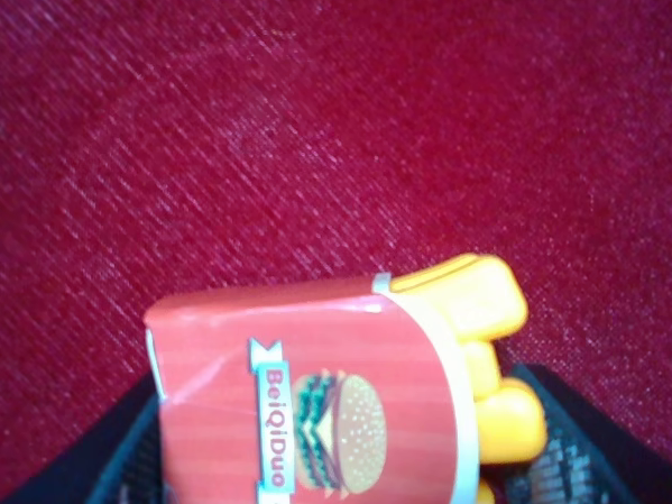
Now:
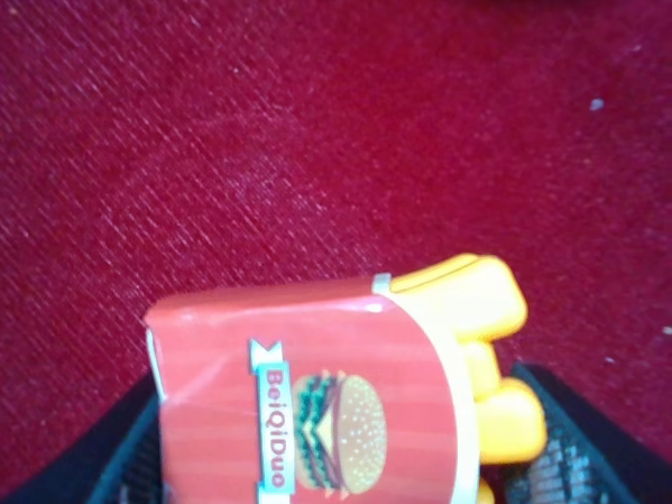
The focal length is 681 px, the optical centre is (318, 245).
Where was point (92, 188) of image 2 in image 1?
[50, 143]
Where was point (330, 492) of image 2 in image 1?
moved
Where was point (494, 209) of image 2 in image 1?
[556, 154]
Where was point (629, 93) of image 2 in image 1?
out of view
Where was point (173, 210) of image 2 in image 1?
[151, 169]
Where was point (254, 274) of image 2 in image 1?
[254, 246]
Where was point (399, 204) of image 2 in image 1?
[435, 153]
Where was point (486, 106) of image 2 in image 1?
[544, 21]
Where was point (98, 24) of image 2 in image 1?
out of view
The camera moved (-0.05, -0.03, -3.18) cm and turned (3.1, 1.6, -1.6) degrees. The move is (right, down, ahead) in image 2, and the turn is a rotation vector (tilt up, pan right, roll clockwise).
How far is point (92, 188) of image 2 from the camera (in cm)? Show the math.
In image 1: (50, 143)
Lens distortion: small
Corrected for the turn = (50, 143) rotated by (-3.1, -1.6, 1.6) degrees = (32, 172)
Parallax in x = 32 − 92 = -60 px
Pixels from centre = 32 − 318 = -286 px
Depth = (focal length × move right − pixels from centre × move ahead) / parallax = (681 × (-0.05) − (-286) × (-3.18)) / (-60) = (-34.05 − 909.48) / (-60) = -943.53 / (-60) = 15.7 cm
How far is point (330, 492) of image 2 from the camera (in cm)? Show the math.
In image 1: it moved, so can't triangulate
Estimated depth ≈ 9.0 cm
